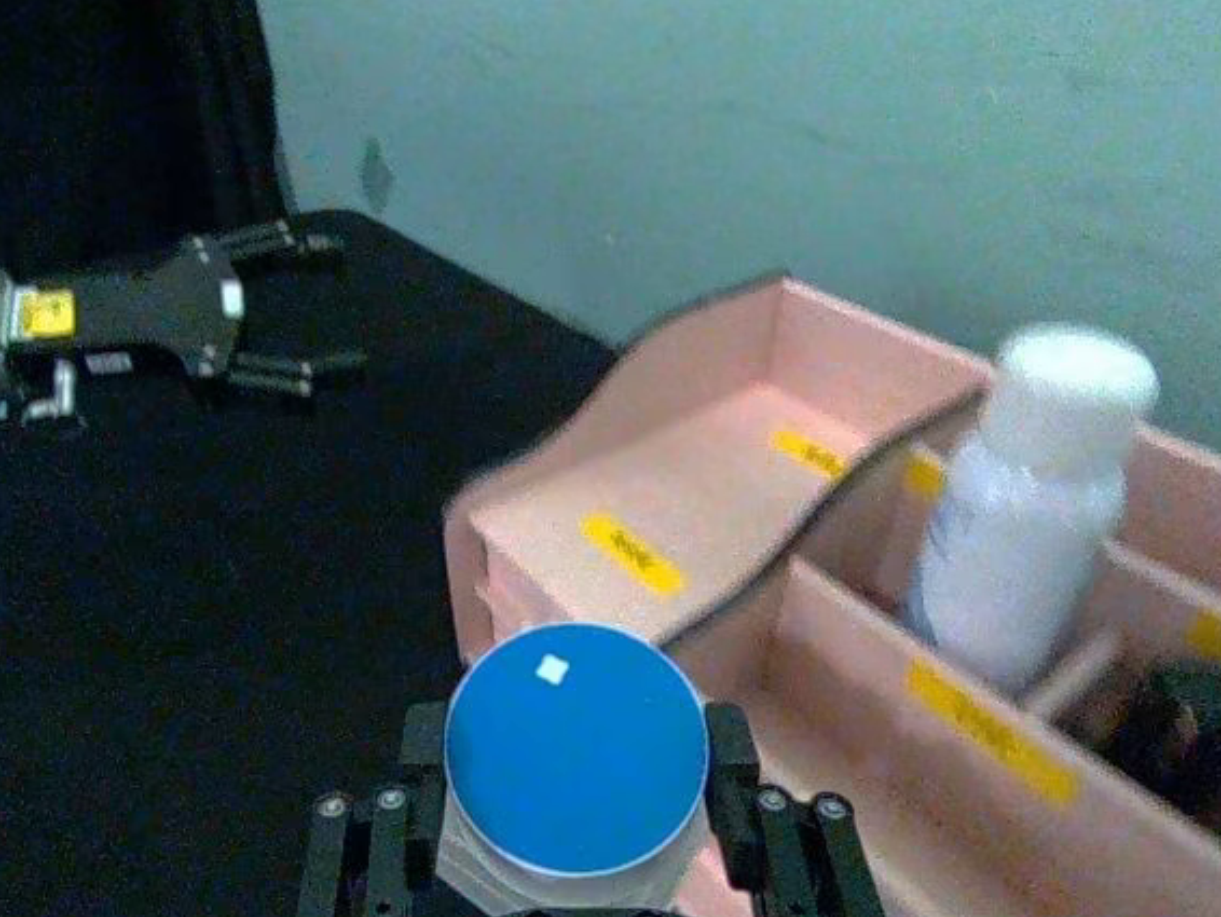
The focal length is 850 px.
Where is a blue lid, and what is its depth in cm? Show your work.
Location: (577, 745)
Opposite edges: (445, 749), (706, 749)
Size in the image = 706 - 445 = 261 px
Real size: about 4.6 cm
Depth = focal length * real size / size in the image = 850 * 4.6 / 261 = 15.0 cm
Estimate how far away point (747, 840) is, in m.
0.13
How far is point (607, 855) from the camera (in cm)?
14.0
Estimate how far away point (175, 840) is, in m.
0.32
